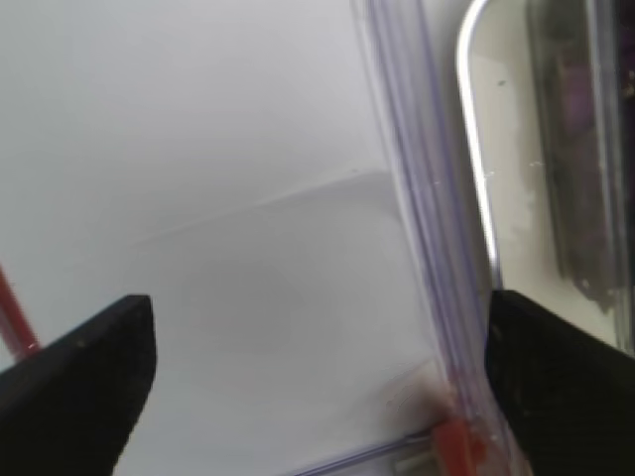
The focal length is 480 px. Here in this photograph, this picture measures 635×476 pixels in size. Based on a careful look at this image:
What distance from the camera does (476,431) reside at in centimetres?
19.9

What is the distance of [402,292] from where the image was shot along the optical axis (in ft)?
0.678

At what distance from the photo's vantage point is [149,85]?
0.174m

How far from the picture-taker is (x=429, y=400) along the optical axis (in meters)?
0.224

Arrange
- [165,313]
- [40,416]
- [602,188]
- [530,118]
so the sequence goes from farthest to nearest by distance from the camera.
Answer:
[530,118], [602,188], [165,313], [40,416]

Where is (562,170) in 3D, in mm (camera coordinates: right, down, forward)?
(91, -17, 184)

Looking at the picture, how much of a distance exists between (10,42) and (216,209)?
0.089 metres

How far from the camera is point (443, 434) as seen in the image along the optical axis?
0.194 m

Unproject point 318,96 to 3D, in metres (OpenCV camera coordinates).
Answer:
(0.000, -0.044, 0.180)

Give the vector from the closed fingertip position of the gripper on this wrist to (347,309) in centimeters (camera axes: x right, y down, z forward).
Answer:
(1.1, 1.3, 8.6)

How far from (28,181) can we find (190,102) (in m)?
0.067

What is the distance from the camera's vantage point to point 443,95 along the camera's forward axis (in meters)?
0.184

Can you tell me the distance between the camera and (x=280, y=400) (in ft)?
0.712

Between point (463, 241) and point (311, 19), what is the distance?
0.346ft

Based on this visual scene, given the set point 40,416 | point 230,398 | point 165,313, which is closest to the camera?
point 40,416

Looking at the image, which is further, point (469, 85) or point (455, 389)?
point (455, 389)

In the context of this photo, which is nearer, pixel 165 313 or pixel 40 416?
pixel 40 416

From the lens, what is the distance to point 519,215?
20.0 centimetres

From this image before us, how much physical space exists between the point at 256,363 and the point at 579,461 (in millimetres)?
157

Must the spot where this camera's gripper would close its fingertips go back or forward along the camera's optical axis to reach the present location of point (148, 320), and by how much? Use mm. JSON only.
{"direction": "back", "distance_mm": 19}

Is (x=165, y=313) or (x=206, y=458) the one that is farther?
(x=206, y=458)

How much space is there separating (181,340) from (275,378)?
44 mm

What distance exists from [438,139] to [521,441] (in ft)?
0.398

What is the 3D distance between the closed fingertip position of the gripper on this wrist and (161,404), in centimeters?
4.0

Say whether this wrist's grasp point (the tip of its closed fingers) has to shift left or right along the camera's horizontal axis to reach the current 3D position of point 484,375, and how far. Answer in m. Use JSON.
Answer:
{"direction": "right", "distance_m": 0.035}

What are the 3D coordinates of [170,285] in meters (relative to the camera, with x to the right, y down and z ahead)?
(-0.060, 0.028, 0.196)

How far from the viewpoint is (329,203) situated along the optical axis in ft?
0.632
